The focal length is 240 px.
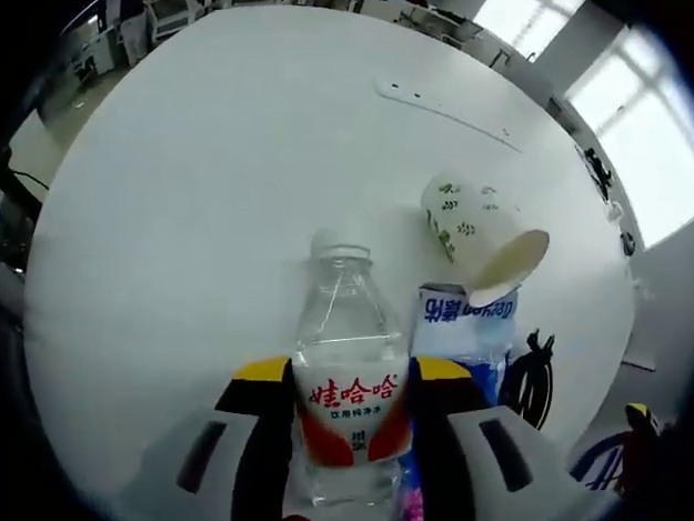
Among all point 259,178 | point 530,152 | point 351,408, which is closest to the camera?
point 351,408

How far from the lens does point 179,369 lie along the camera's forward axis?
4.30 inches

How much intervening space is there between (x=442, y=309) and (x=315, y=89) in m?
0.26

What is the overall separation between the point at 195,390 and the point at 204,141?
19.8cm

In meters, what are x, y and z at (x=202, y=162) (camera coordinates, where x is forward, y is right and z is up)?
(0.156, -0.121, 0.080)

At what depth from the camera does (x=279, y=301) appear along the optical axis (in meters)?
0.14

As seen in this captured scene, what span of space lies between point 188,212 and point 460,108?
0.39 metres

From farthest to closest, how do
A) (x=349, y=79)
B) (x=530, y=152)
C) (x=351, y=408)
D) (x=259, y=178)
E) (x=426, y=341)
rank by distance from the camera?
(x=530, y=152)
(x=349, y=79)
(x=259, y=178)
(x=426, y=341)
(x=351, y=408)

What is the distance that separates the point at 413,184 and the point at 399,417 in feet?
0.59

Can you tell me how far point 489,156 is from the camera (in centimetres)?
25.7

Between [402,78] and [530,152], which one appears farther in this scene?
[530,152]

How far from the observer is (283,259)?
14.9 centimetres

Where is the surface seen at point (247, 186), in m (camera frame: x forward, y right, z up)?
(0.159, -0.075, 0.055)

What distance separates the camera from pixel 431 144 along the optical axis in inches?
8.88

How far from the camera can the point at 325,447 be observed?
0.07 meters

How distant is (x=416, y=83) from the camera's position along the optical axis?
278 millimetres

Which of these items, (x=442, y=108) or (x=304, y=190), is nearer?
(x=304, y=190)

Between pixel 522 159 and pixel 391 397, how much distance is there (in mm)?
426

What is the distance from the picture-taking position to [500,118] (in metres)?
0.33

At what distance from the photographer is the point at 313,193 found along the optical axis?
17.0 centimetres

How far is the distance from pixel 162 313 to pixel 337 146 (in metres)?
0.19

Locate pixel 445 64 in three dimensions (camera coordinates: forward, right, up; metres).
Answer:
(0.370, 0.229, 0.458)

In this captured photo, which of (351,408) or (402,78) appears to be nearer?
(351,408)
